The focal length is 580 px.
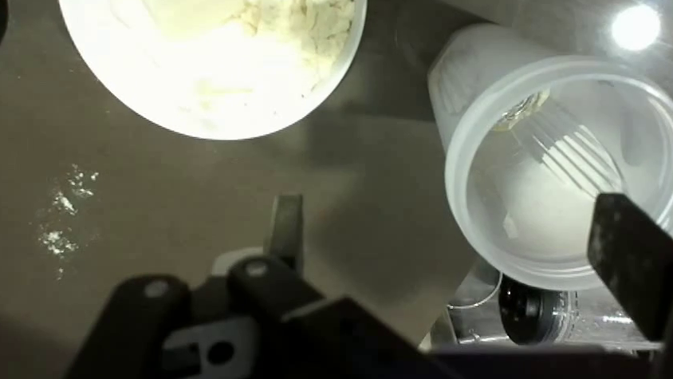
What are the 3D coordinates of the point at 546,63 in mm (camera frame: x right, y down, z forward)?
(73, -44, 202)

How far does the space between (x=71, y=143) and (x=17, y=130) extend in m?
0.038

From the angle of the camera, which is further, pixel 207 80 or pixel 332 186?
pixel 332 186

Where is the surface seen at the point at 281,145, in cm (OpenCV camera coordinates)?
(-3.9, -3.1, 41.0)

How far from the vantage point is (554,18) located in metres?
0.369

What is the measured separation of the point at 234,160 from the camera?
41.6 centimetres

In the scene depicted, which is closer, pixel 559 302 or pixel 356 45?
pixel 356 45

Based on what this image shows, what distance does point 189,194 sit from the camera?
0.428m

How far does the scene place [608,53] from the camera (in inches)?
14.82

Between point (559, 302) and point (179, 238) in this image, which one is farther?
point (559, 302)

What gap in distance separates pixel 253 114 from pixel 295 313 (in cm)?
24.6

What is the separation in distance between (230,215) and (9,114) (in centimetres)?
16.7

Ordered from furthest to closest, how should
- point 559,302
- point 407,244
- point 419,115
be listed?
point 559,302, point 407,244, point 419,115

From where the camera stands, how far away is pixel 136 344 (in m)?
0.097

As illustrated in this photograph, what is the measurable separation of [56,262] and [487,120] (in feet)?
1.231

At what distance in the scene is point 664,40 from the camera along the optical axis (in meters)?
0.371

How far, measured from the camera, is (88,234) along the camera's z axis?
0.445 meters

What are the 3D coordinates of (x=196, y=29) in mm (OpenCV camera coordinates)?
(-78, -89, 323)

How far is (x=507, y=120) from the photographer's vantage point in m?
0.397

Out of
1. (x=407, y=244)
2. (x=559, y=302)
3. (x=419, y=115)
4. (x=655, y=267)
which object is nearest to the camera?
(x=655, y=267)

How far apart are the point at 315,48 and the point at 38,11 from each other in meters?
0.196

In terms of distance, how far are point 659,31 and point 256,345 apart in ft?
1.186

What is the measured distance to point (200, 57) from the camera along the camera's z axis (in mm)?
333
